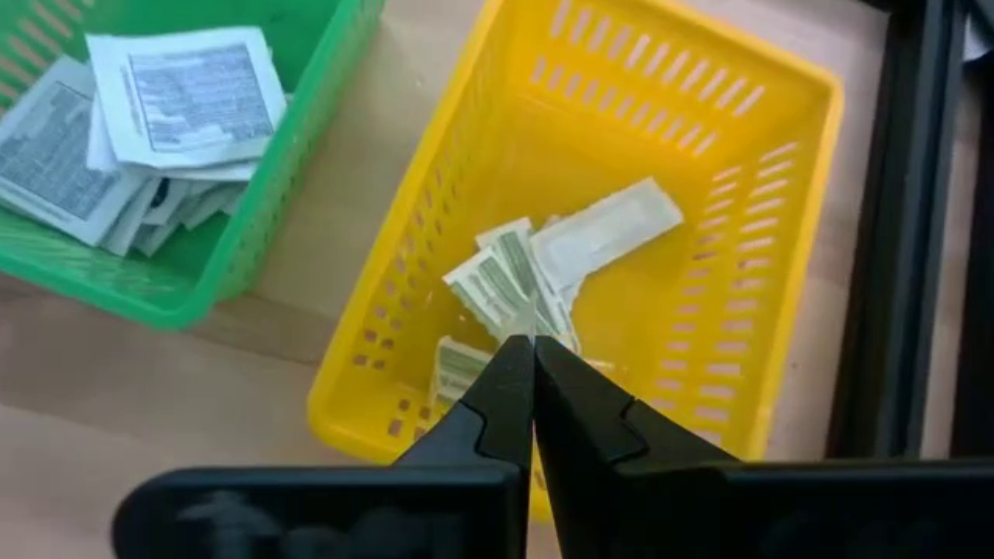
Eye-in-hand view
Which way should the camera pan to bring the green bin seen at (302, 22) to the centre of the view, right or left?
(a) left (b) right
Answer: (a) left
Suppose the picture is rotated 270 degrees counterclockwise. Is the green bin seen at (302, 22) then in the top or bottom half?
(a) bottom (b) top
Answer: (b) top
